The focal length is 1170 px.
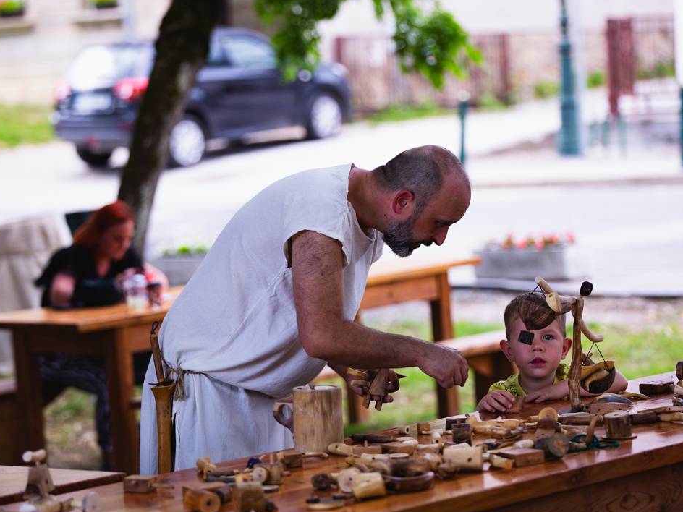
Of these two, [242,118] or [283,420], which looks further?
[242,118]

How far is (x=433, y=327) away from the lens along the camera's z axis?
22.8ft

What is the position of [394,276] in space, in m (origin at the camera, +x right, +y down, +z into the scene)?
(0.30, 0.11, 6.53)

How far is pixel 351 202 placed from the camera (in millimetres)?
2994

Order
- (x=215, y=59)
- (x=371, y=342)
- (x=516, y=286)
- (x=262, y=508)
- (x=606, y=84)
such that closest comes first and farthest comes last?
1. (x=262, y=508)
2. (x=371, y=342)
3. (x=516, y=286)
4. (x=215, y=59)
5. (x=606, y=84)

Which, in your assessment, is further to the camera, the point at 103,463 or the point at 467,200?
the point at 103,463

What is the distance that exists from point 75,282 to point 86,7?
64.6 feet

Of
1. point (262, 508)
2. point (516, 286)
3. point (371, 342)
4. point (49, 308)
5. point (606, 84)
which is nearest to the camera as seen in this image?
point (262, 508)

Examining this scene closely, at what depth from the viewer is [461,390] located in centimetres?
777

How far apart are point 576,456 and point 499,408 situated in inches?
24.1

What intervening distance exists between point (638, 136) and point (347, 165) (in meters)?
14.8

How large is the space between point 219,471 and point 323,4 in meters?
6.43

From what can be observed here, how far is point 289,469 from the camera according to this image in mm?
2629

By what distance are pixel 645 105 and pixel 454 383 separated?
51.3 feet

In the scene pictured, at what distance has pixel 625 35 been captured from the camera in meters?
19.9

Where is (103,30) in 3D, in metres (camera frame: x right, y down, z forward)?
(-4.97, -4.70, 24.40)

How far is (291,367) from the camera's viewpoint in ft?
10.4

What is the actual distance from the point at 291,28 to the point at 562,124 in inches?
360

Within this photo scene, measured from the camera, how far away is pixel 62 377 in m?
6.21

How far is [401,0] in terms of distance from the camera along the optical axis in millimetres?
8632

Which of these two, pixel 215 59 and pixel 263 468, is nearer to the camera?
pixel 263 468

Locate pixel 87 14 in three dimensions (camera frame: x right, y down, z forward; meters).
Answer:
(-5.30, -5.04, 24.45)

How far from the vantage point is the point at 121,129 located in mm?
16727
